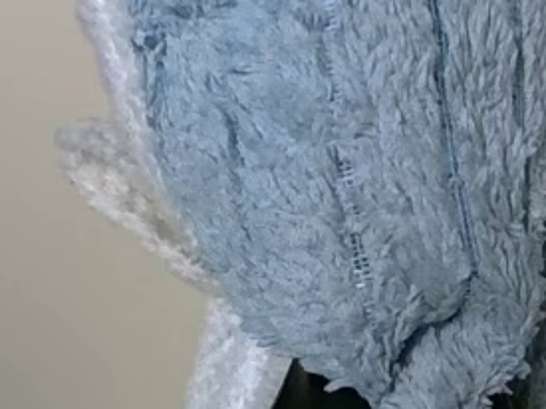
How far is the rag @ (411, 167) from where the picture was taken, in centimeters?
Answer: approx. 10.6 centimeters
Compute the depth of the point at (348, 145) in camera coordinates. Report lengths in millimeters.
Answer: approx. 108 millimeters
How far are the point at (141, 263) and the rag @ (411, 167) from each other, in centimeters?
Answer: approx. 11.0 centimeters
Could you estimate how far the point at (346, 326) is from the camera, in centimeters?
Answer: approx. 10.3 centimeters
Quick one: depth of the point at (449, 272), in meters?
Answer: approx. 0.102 meters
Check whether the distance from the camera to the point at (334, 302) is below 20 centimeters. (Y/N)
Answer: Y
